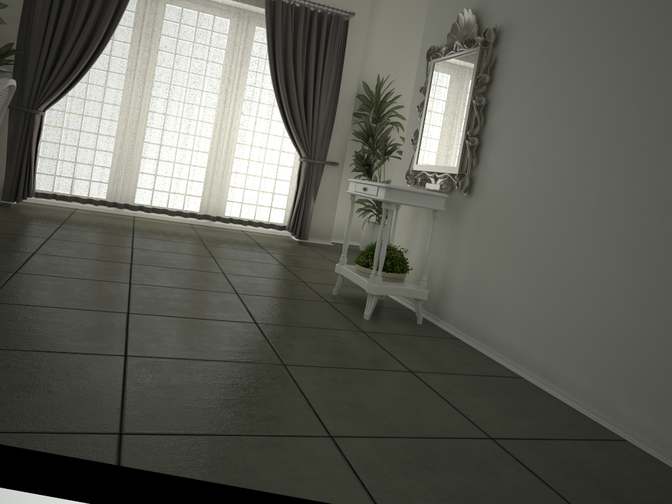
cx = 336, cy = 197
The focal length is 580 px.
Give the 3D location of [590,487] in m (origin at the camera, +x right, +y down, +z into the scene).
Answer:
(0.76, 0.87, 1.73)

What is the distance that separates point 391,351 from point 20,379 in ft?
5.34

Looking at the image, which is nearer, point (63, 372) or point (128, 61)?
point (63, 372)

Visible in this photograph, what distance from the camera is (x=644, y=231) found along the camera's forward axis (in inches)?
89.5

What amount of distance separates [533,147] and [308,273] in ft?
7.27

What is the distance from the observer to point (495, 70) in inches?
135

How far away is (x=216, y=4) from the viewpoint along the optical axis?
244 inches

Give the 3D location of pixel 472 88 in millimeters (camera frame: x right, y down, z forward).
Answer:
(825, -660, 3510)

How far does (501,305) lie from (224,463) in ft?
6.30

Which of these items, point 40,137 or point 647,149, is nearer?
point 647,149

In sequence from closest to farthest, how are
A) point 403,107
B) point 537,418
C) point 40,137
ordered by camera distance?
point 537,418 < point 40,137 < point 403,107

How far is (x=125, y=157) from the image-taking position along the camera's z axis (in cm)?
605

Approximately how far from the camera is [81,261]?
3.65 m

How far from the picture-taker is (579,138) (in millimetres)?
2692

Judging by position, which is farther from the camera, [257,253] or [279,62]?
[279,62]

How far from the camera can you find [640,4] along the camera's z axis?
2.47m

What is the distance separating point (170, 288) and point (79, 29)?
11.3 ft

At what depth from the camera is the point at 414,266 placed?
158 inches

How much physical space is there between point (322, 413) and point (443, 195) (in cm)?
180

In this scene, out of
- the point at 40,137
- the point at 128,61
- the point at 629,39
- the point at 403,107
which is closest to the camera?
the point at 629,39

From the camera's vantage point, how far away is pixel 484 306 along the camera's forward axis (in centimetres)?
318

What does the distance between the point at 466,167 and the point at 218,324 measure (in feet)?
5.61

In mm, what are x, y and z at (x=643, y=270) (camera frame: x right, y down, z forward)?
(1195, 283, 2253)
